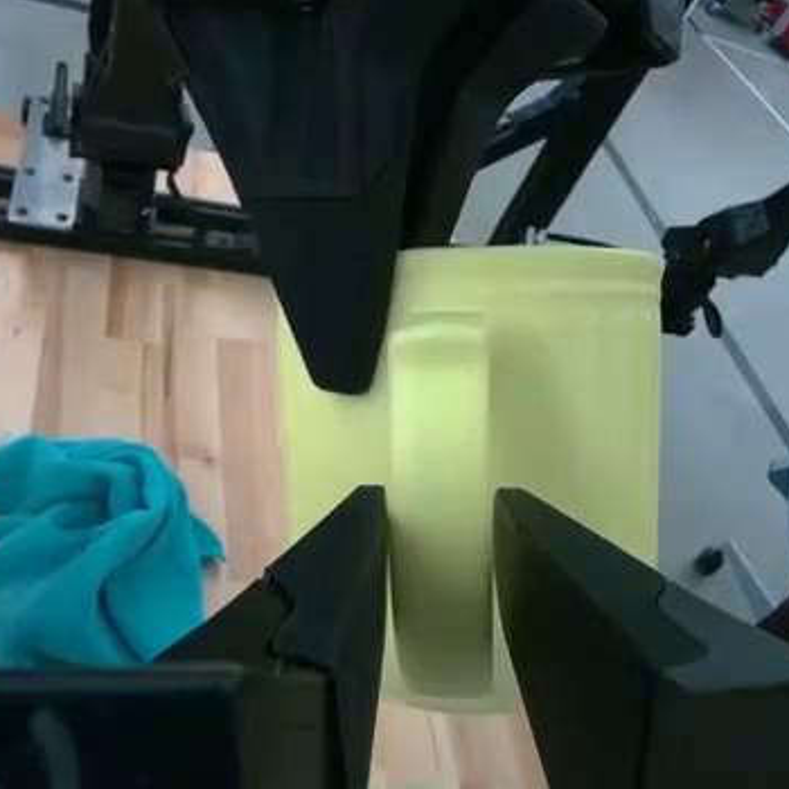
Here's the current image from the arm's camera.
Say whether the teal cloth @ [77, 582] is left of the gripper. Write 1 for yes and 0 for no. 1
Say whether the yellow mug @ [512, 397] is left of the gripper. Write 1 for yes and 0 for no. 0
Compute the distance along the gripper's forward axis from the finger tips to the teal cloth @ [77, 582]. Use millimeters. The teal cloth @ [77, 582]: 230 mm.
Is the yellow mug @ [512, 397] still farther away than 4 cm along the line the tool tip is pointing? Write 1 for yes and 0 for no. 0
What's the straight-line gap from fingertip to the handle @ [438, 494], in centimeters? 1.2 cm away.
